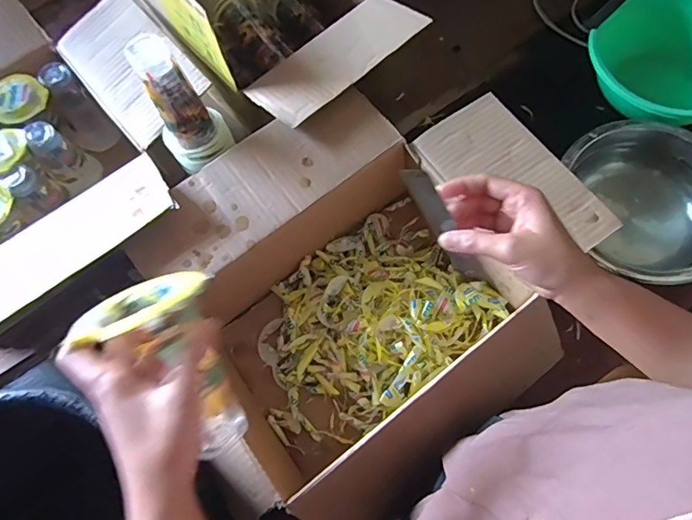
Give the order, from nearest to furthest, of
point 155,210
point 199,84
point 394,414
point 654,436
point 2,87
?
point 654,436, point 394,414, point 155,210, point 199,84, point 2,87

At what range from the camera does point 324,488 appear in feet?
1.580

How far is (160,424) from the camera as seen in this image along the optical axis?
0.910 feet

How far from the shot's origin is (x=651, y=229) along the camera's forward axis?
2.015 feet

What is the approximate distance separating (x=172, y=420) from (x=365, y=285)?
0.354 m

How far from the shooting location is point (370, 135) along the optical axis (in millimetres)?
575

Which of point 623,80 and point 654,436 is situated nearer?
point 654,436

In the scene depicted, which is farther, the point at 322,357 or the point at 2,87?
the point at 2,87

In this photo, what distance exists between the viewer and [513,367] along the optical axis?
52.6 centimetres

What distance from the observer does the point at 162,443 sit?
0.899 ft

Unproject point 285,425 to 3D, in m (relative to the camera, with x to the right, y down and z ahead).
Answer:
(-0.073, 0.203, 0.587)

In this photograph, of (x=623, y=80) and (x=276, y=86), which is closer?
(x=276, y=86)

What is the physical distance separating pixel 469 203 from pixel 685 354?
18.7 cm

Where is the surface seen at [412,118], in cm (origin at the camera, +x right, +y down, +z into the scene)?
(10.5, -22.0, 74.2)

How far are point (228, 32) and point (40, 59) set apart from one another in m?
0.253

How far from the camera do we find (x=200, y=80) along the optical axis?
0.611 metres

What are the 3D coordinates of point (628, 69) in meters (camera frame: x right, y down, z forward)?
(0.440, -0.296, 0.715)

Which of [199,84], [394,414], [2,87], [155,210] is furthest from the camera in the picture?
[2,87]

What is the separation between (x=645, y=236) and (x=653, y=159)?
10.4 centimetres

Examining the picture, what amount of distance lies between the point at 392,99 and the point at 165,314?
1.841 ft

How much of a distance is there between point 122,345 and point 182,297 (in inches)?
2.14

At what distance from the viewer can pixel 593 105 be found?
706mm

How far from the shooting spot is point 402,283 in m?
0.590
